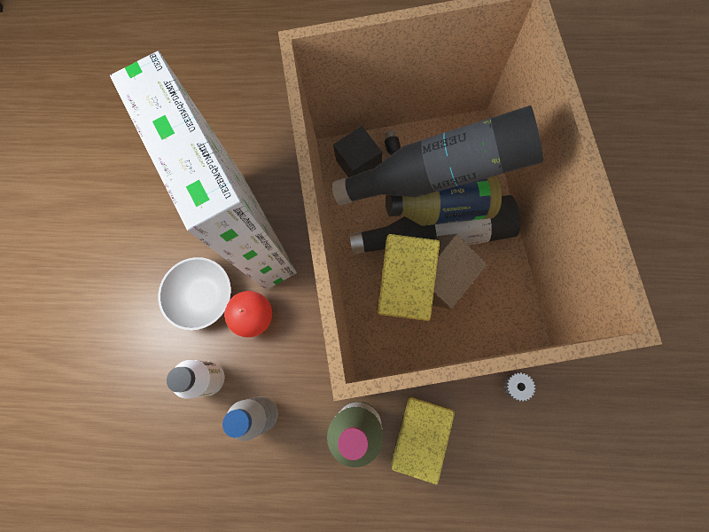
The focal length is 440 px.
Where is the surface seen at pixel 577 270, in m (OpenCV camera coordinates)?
(0.253, 0.006, 0.504)

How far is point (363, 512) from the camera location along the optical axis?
579 millimetres

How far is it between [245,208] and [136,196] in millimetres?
391

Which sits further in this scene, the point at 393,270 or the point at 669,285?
the point at 669,285

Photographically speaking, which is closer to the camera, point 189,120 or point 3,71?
point 189,120

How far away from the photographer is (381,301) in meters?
0.510

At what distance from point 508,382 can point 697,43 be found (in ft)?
2.069

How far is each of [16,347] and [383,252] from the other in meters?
0.555

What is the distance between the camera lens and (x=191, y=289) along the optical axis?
0.655 m

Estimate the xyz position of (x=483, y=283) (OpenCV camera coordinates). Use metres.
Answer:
(0.185, 0.025, 0.638)

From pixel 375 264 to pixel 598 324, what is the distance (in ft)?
0.974

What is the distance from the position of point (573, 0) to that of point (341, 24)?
489 millimetres

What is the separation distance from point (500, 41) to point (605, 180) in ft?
0.775

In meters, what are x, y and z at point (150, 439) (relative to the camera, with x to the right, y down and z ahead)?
(-0.281, 0.238, 0.612)

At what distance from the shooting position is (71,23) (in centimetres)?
78.0

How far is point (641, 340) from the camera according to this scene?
15.80 inches

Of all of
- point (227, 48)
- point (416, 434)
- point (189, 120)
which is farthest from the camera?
point (227, 48)

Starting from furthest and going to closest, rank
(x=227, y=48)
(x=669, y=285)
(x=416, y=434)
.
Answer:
(x=227, y=48)
(x=669, y=285)
(x=416, y=434)

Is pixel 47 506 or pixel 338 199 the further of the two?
pixel 47 506

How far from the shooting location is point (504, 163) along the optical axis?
18.01 inches

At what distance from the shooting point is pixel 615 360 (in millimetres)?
608

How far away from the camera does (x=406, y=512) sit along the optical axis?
1.891 ft

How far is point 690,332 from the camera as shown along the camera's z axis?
61.3 cm
